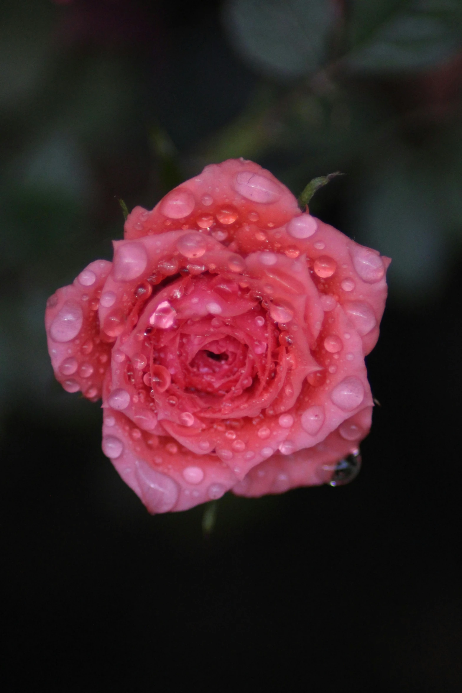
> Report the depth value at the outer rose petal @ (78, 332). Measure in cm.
I'd estimate 8.9 centimetres.
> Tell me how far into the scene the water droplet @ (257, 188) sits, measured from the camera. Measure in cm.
8.6 centimetres.
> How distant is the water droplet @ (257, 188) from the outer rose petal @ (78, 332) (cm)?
The distance is about 2.6 centimetres.
